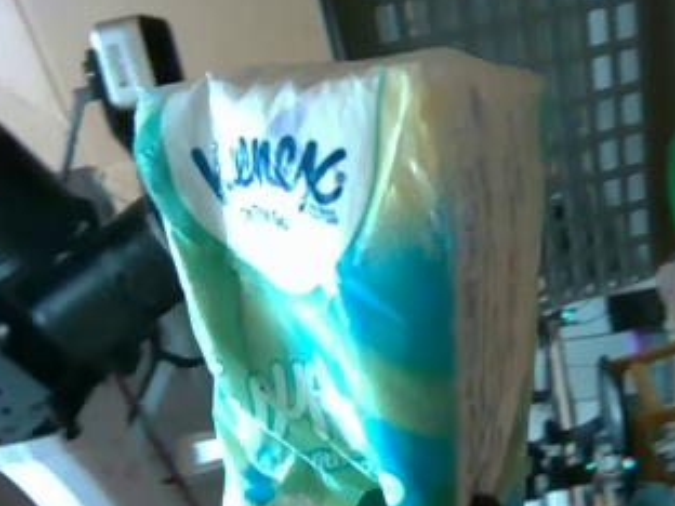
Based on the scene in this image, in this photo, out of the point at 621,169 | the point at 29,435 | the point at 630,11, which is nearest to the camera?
the point at 29,435

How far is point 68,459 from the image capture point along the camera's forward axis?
43.5cm

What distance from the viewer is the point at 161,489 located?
1.566ft

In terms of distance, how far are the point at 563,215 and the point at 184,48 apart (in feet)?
1.696

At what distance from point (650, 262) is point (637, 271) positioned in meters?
0.014

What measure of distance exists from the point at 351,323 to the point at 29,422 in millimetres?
387

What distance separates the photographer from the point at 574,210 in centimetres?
59.3

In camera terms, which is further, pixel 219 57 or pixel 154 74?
pixel 219 57

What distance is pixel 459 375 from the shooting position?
0.075 metres

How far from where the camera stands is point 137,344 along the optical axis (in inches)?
17.12

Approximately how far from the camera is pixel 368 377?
75 millimetres

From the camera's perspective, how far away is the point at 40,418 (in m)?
0.409

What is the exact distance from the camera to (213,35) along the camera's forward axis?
86.8cm

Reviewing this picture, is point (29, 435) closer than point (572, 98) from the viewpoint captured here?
Yes

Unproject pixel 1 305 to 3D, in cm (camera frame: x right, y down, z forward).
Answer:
(-17.1, 2.8, 38.9)

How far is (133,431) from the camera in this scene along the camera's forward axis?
1.527 ft

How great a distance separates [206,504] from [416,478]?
0.478 m

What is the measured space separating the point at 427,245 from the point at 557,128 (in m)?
0.528

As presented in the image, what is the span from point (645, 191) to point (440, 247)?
58.3cm

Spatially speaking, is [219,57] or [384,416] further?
[219,57]

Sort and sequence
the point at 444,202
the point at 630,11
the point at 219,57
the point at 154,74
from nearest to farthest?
1. the point at 444,202
2. the point at 154,74
3. the point at 630,11
4. the point at 219,57

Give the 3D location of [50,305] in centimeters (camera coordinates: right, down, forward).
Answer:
(-14.5, 2.8, 38.5)

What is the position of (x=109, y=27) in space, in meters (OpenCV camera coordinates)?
(-0.105, -0.106, 0.351)
